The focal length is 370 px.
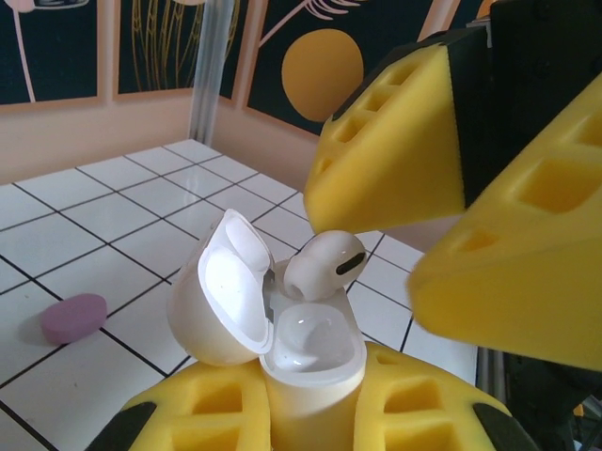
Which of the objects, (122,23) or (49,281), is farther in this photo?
(122,23)

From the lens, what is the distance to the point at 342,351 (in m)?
0.077

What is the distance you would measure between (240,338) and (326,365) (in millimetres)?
19

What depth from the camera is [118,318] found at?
1.320 ft

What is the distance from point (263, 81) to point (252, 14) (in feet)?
0.428

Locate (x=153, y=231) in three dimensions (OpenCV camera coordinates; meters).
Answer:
(-0.214, 0.006, 0.546)

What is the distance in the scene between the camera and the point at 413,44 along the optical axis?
0.125 metres

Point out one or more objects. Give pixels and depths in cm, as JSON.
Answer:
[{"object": "small pink disc", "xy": [72, 318], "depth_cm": 36.3}, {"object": "white charging case", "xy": [314, 366], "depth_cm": 7.3}]

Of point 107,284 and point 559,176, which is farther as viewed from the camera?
point 107,284

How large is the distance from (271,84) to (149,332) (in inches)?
23.17

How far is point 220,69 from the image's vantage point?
0.824 metres

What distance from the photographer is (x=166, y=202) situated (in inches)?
24.43

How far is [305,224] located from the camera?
68.7cm

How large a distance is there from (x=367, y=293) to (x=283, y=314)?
19.47 inches

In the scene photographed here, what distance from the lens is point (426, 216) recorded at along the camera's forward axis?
12.7cm

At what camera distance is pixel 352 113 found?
0.117 m

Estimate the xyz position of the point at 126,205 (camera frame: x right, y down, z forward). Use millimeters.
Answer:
(-271, -35, 581)

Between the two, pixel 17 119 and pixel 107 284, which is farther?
pixel 17 119
